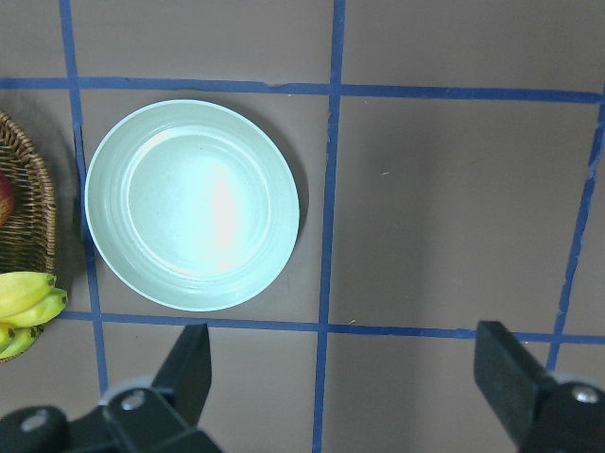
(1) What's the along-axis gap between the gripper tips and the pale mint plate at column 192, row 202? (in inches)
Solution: roughly 10.3 in
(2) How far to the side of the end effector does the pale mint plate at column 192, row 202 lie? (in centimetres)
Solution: left: 12.9 cm
